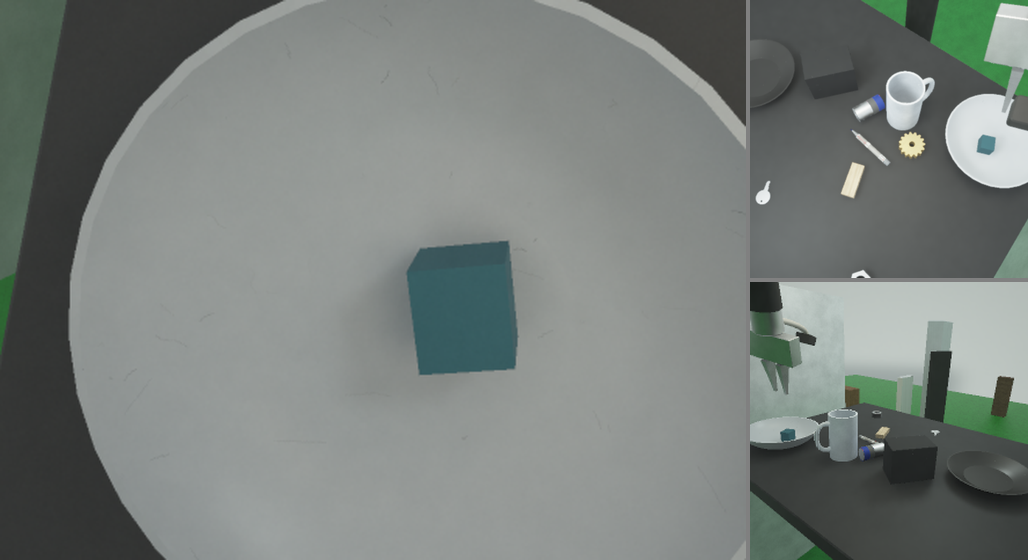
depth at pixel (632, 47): 20.3 cm.
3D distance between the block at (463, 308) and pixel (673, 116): 7.0 cm.
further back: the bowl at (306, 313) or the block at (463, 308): The bowl.
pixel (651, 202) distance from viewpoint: 23.7 cm.
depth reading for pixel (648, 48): 20.2 cm.
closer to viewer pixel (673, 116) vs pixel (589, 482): Pixel (673, 116).
